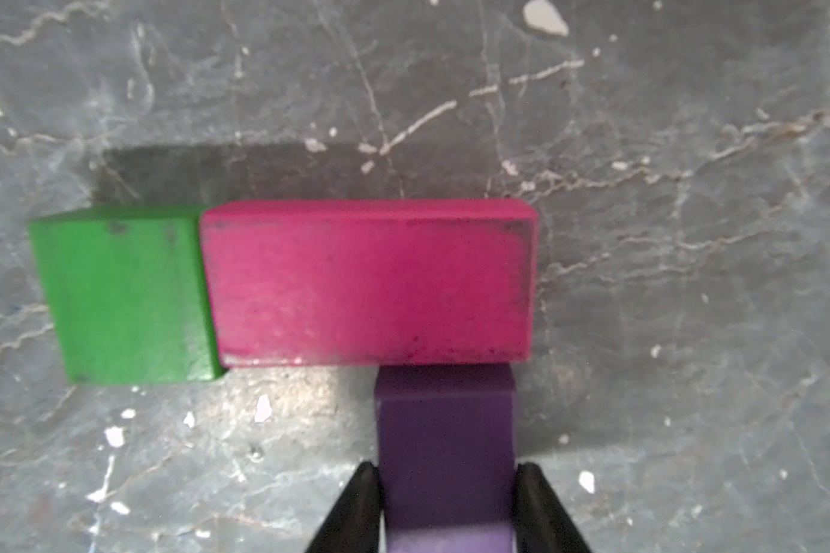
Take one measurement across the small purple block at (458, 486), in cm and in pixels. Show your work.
Real size ≈ 2.7 cm
Edges: (383, 487), (512, 486)
Apparent size = √((512 - 383)² + (487 - 486)²) = 129 px
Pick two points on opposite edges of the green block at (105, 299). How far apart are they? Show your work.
Real size ≈ 2.9 cm
Edges: (50, 306), (206, 287)
Apparent size = √((206 - 50)² + (306 - 287)²) = 157 px
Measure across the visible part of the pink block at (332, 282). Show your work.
Real size ≈ 5.9 cm
Edges: (208, 284), (534, 279)
Apparent size = √((534 - 208)² + (284 - 279)²) = 326 px
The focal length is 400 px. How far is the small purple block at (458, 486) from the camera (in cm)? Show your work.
Depth = focal length × real size / apparent size = 400 × 2.7 / 129 = 8.4 cm
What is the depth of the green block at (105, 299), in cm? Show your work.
Depth = focal length × real size / apparent size = 400 × 2.9 / 157 = 7.4 cm
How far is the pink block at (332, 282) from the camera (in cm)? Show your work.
Depth = focal length × real size / apparent size = 400 × 5.9 / 326 = 7.2 cm
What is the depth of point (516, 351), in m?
0.079
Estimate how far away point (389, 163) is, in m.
0.083
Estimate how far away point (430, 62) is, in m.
0.078
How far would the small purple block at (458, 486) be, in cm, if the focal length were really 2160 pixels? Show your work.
Depth = focal length × real size / apparent size = 2160 × 2.7 / 129 = 45.2 cm
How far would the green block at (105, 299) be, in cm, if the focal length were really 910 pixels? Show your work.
Depth = focal length × real size / apparent size = 910 × 2.9 / 157 = 16.8 cm
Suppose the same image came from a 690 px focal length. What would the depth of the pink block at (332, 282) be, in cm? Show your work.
Depth = focal length × real size / apparent size = 690 × 5.9 / 326 = 12.5 cm
